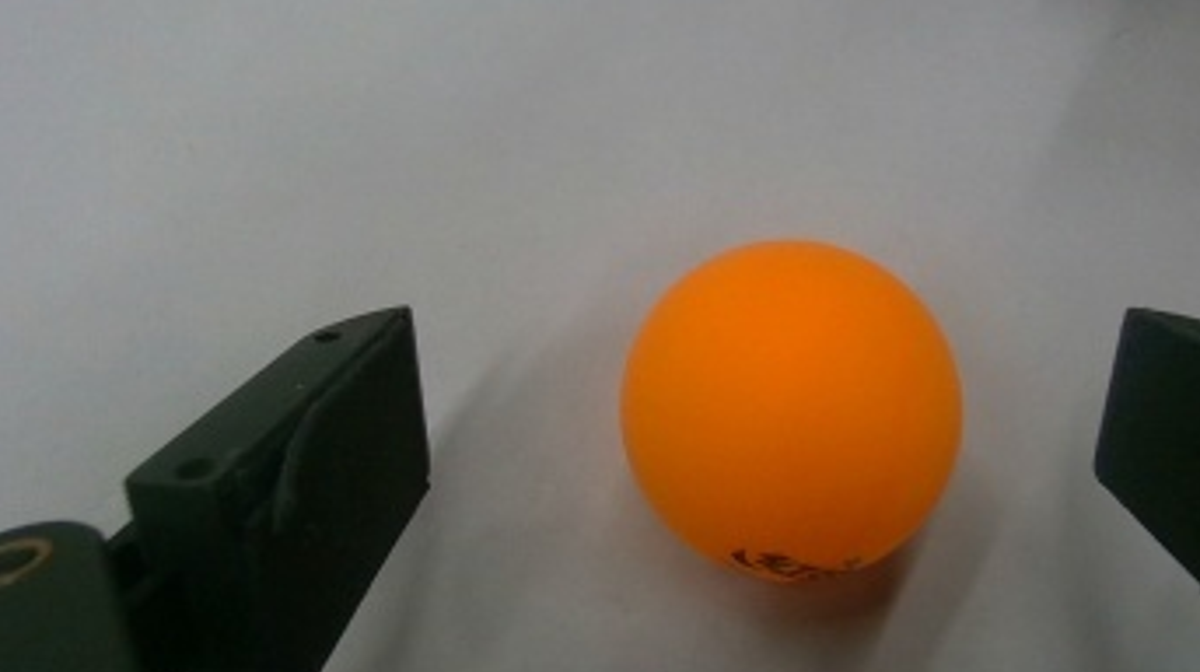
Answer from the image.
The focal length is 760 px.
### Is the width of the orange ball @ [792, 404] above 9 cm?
No

